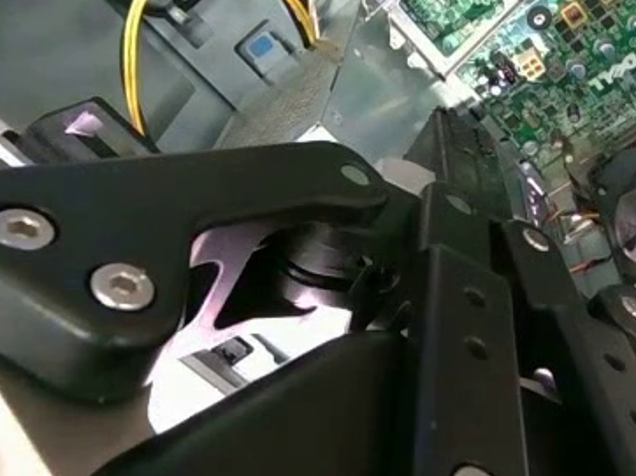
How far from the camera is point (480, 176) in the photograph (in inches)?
5.45

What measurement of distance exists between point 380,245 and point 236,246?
2.5cm

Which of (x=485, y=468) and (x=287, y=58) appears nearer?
(x=485, y=468)

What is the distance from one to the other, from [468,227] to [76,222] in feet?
0.199

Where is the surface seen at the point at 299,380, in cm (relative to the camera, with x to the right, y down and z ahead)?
(-0.2, 1.6, 7.9)

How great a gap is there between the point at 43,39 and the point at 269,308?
24.2 cm

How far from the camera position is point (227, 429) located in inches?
2.77

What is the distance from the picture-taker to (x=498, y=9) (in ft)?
1.061

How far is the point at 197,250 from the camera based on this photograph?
93mm

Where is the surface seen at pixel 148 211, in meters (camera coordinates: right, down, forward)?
(-0.021, -0.003, 0.089)

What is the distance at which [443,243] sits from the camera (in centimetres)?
10.5

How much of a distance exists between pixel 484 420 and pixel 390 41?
26.9cm

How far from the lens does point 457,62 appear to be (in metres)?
0.322

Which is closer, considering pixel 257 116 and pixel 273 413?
pixel 273 413

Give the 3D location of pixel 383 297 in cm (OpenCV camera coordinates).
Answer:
(1.1, 0.9, 11.0)

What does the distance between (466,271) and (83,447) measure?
0.052m

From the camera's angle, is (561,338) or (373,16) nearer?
(561,338)

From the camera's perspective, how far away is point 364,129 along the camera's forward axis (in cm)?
24.4

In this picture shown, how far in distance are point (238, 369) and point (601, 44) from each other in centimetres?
22.8

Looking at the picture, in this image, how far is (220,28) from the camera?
1.197ft

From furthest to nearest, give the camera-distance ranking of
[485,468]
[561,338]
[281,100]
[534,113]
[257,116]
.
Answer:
1. [534,113]
2. [257,116]
3. [281,100]
4. [561,338]
5. [485,468]

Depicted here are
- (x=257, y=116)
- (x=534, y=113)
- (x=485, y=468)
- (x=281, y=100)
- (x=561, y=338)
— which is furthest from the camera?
(x=534, y=113)

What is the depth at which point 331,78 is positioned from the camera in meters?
0.251
